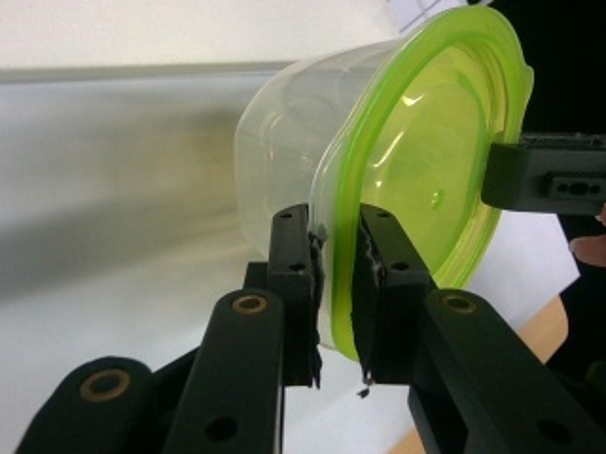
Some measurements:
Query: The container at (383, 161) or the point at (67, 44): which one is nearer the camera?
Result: The container at (383, 161).
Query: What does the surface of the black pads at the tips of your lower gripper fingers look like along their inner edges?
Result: The inner edges look ragged and torn, with small bits hanging off.
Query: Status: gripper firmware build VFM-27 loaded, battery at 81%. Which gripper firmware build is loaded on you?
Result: Build VFM-27
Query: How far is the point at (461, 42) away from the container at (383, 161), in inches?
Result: 1.6 inches.
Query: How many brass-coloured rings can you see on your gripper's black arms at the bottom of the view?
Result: There are three brass-coloured rings.
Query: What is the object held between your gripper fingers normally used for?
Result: It is normally used for storing food or other small items.
